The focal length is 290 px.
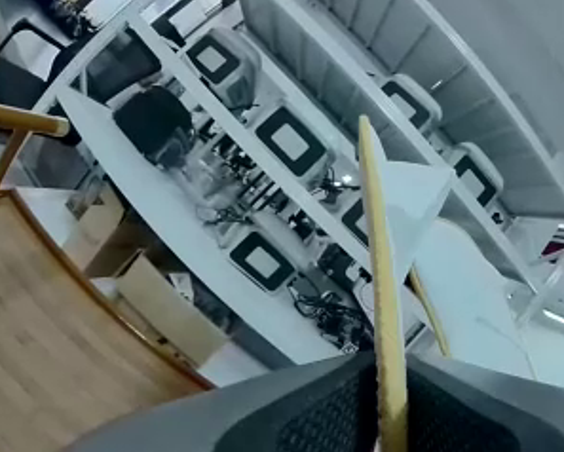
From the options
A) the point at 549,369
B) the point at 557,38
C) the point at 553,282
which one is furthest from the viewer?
the point at 549,369

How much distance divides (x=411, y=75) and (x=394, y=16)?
336mm

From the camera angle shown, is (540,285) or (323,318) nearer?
(540,285)

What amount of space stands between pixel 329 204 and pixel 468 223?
602 mm

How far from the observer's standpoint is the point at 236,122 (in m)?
0.902

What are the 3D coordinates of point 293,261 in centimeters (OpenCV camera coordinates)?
(4.2, 13.7, 114.1)

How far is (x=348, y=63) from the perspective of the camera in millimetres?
865

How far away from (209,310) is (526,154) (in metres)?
1.526

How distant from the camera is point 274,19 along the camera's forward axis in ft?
3.603

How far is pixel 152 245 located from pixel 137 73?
2.842 feet

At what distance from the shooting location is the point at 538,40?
3.897 ft

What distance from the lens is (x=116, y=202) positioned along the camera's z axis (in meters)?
1.025

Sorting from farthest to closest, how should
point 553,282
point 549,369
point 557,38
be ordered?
point 549,369 > point 557,38 > point 553,282

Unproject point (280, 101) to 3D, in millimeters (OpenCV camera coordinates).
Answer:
(-23, -436, 990)

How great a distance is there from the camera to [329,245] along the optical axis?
17.797 ft

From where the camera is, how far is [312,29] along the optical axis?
862 mm

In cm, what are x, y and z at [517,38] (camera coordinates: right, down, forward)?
(142.8, -126.2, 122.6)

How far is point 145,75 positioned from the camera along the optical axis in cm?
137.2

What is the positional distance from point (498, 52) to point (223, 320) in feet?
7.365

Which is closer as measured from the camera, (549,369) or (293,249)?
(293,249)

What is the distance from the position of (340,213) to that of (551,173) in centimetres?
94.0

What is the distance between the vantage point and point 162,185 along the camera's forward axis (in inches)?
46.83

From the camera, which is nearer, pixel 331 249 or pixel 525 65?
pixel 525 65
